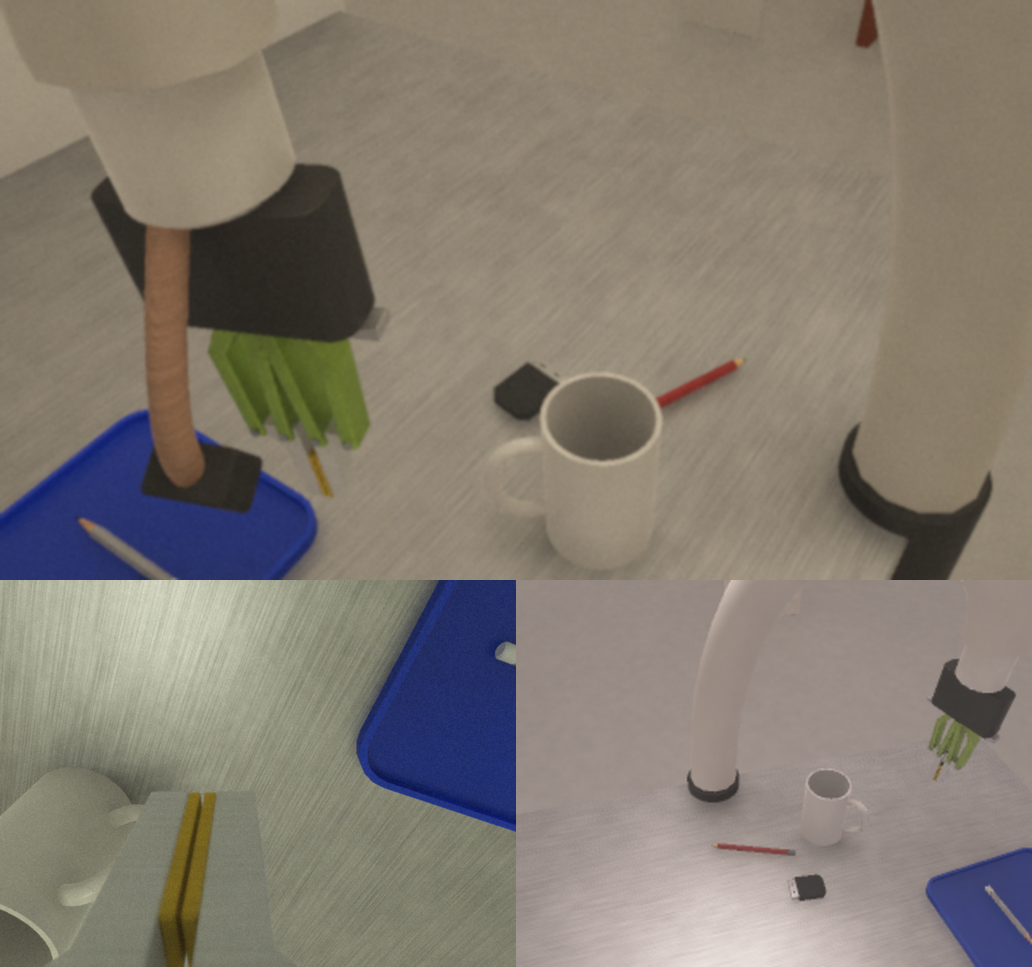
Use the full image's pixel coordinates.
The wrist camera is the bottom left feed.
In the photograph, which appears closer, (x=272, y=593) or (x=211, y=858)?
(x=211, y=858)

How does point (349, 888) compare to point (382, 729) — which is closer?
point (382, 729)

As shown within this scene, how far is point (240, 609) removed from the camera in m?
0.189

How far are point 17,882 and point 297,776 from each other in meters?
0.155

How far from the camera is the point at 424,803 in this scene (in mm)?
242

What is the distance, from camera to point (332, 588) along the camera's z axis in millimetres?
183

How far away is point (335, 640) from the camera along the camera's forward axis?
194 millimetres

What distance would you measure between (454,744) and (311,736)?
0.270 feet

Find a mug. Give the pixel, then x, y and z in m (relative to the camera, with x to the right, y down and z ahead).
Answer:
(55, 858), at (-0.097, 0.040, 0.180)

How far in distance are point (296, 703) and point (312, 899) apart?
0.158 metres

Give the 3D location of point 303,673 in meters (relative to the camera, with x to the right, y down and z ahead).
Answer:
(0.025, -0.054, 0.203)

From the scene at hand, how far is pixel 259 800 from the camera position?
9.67 inches

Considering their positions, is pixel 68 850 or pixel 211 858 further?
pixel 68 850

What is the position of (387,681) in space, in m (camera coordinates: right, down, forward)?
(0.070, -0.050, 0.202)

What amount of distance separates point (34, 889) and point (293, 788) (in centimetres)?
14.8

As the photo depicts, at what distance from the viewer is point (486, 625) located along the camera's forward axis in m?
0.185

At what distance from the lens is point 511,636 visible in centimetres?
18.7

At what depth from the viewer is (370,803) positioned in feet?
0.797
